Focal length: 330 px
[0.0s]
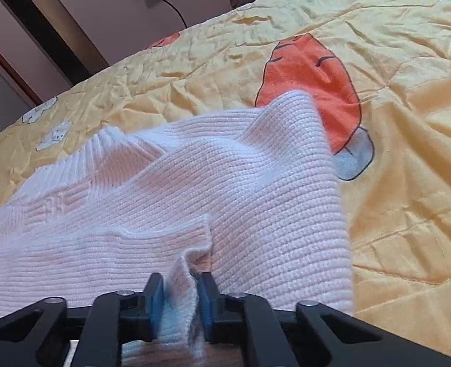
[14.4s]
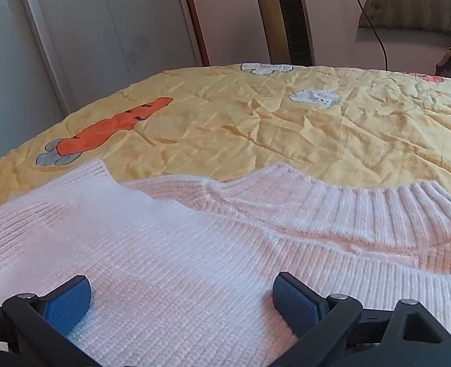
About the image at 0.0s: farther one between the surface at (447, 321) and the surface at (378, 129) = the surface at (378, 129)
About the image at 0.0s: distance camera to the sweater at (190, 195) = 0.192 metres
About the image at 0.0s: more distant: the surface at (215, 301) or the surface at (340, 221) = the surface at (340, 221)
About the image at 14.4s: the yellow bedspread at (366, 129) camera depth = 0.300 metres
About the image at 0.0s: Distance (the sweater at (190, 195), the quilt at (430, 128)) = 0.149 metres
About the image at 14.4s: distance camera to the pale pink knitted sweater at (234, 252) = 0.167 metres
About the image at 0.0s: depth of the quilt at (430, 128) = 0.160 metres
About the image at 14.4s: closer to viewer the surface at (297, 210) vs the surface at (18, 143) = the surface at (297, 210)
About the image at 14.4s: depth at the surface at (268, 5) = 0.762 metres
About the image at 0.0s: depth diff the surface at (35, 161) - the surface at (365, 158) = 0.203 metres
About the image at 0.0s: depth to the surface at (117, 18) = 1.101 metres
